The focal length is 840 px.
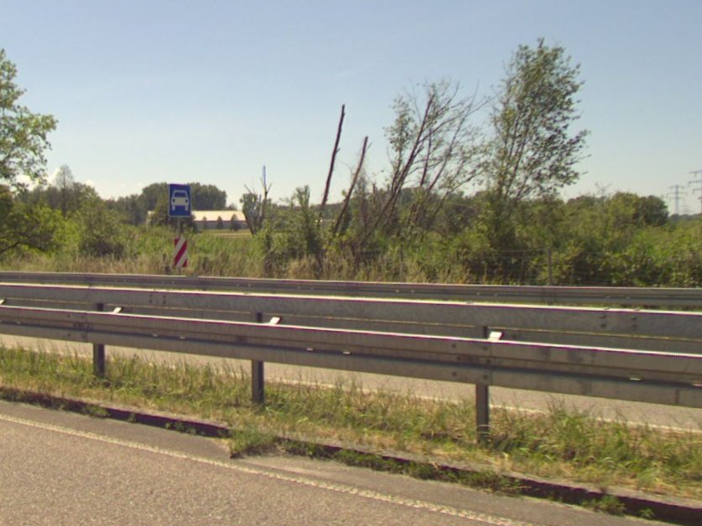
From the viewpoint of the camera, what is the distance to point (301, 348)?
6.77 m

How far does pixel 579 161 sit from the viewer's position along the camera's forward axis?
29.5m

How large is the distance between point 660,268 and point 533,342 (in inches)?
790

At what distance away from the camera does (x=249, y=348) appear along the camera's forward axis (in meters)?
6.96

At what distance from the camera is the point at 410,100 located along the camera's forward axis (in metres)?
29.5

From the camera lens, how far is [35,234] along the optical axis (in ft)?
138

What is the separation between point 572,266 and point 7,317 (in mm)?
19768

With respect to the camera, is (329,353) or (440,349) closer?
(440,349)

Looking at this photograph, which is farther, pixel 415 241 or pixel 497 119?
pixel 415 241

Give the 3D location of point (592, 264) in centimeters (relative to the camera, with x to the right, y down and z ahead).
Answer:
(664, -1, 2594)

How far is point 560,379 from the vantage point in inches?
228

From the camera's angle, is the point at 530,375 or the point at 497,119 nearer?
the point at 530,375

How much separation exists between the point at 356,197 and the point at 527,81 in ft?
21.0

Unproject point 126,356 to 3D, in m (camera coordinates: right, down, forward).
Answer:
(-3.00, 1.23, 10.97)

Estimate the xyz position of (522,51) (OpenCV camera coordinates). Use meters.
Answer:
(5.26, -6.52, 28.06)

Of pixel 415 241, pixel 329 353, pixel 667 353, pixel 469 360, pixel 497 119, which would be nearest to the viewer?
pixel 667 353

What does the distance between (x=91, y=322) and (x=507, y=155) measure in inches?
875

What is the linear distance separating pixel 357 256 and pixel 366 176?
107 inches

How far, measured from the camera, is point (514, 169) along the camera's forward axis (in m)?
28.9

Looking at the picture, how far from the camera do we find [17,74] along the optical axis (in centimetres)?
4377

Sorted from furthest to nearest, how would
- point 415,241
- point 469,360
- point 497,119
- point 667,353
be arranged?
point 415,241 → point 497,119 → point 469,360 → point 667,353

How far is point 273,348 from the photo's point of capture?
22.4 ft

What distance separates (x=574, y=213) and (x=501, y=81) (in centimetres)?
498
